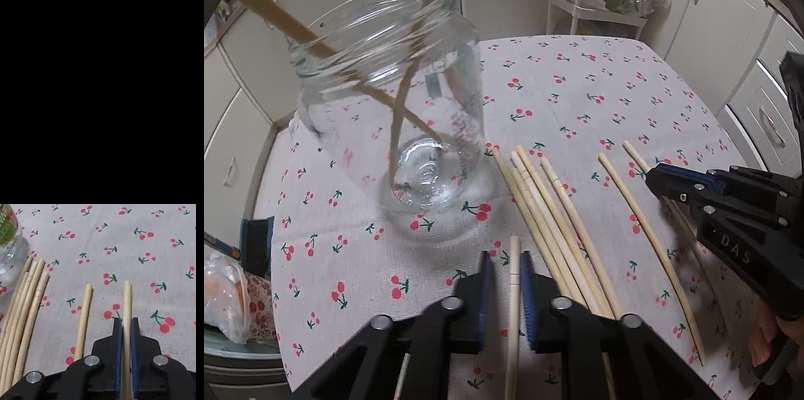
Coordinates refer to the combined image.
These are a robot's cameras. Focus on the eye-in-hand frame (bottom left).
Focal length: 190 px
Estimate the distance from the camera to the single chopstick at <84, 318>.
14 centimetres
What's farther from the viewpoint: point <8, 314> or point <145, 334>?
point <8, 314>
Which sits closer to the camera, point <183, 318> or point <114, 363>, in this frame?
point <114, 363>
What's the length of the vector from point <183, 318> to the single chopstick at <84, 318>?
7 centimetres
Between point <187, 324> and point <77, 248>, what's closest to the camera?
point <187, 324>
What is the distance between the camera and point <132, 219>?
17 centimetres
